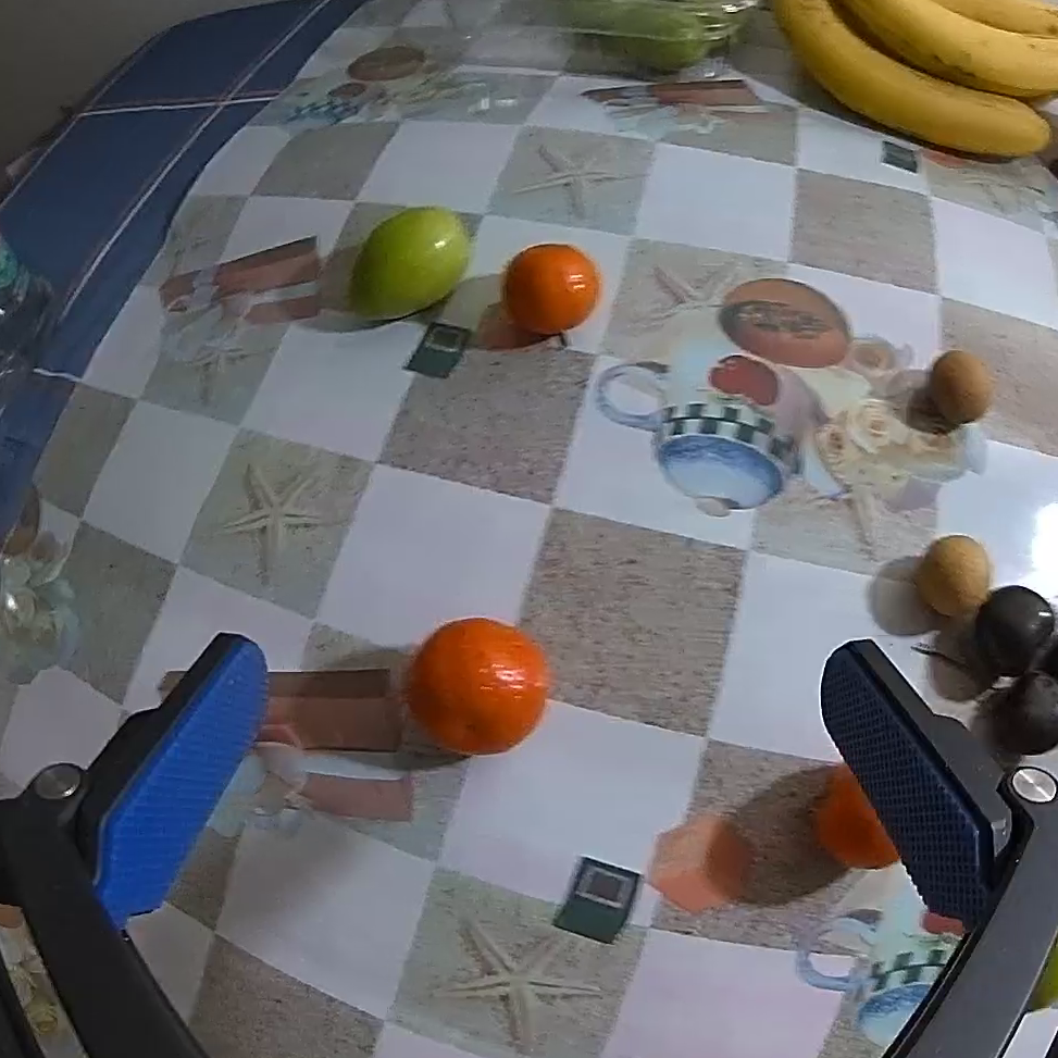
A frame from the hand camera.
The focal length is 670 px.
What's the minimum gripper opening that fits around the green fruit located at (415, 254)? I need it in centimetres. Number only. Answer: 5.1
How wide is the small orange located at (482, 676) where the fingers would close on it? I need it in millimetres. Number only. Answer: 38
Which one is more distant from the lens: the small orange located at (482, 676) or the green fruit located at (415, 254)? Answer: green fruit
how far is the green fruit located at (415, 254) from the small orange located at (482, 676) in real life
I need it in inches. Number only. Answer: 6.1
